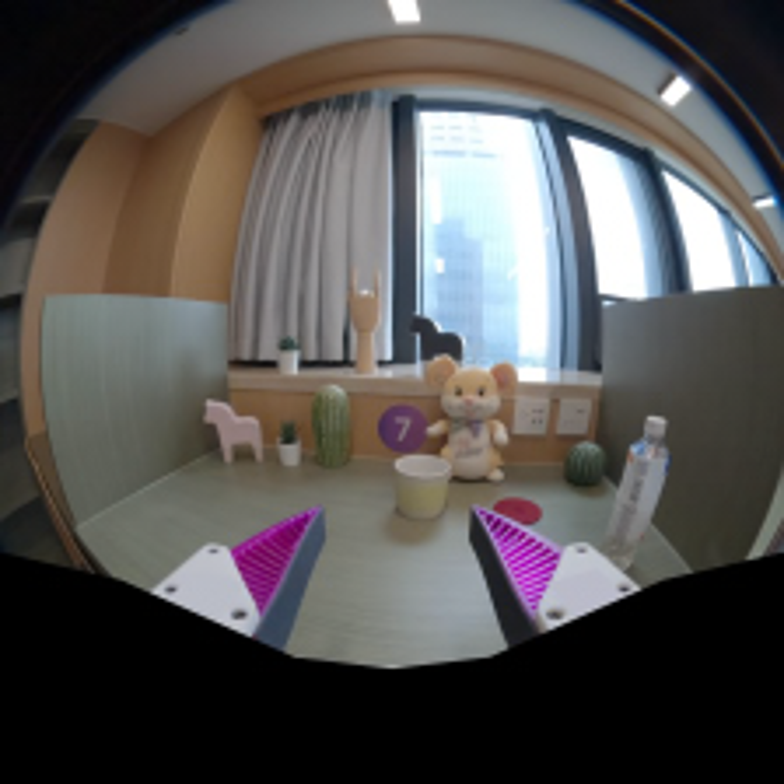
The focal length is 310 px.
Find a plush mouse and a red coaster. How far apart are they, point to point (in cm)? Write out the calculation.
Plush mouse: at (470, 397), depth ≈ 57.8 cm
Red coaster: at (519, 509), depth ≈ 48.2 cm
Offset in the image plane ≈ 21.1 cm
Depth offset = 57.8 − 48.2 = 9.6 cm
Total distance = √(offset in the image plane² + depth offset²) = √(21.1² + 9.6²) = 23.2 cm
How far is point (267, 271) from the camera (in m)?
0.951
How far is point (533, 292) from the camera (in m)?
1.242
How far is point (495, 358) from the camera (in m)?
1.316
